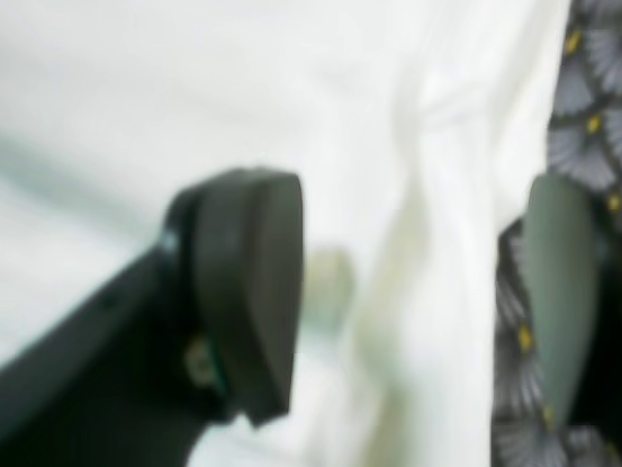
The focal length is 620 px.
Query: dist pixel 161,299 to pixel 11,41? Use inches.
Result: 4.3
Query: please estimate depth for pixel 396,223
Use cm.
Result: 17.9
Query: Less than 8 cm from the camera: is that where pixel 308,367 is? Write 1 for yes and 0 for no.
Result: 0
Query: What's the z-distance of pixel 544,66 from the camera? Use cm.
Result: 19.4
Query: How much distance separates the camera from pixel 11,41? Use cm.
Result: 16.4
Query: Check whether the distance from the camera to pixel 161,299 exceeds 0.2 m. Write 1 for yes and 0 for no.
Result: 0
